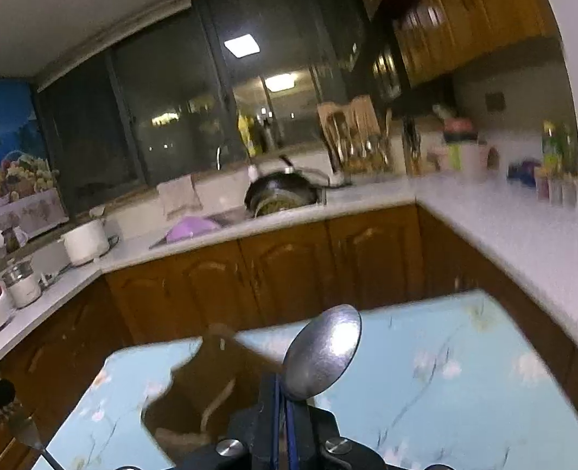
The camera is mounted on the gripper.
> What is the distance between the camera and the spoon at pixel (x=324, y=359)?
around 0.3 feet
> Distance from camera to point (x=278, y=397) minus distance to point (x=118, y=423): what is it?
around -1.1 feet
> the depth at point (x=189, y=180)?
around 6.0 feet
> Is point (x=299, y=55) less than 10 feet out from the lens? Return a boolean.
true
